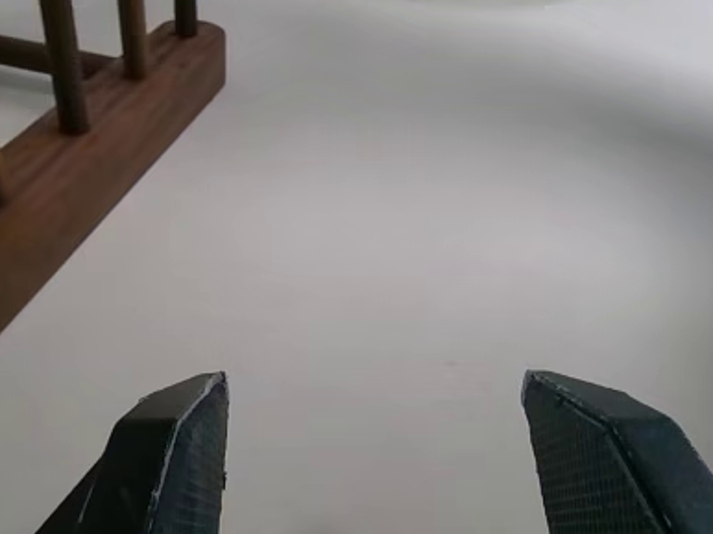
For pixel (52, 69) and pixel (375, 401), which is farther from the camera?

That's pixel (52, 69).

With pixel (45, 385) as zero, what's the depth of pixel (418, 342)? I need it in inches.

Around 0.9in, I think.

Depth to pixel (45, 191), please. I need it in inches.

Somewhere near 6.8in.

Tell me the distance from the viewpoint to pixel (193, 509). I need it in inches.

I'd say 3.2in.

Give me the depth of pixel (470, 255). I need it in inches.

Its depth is about 7.9in.

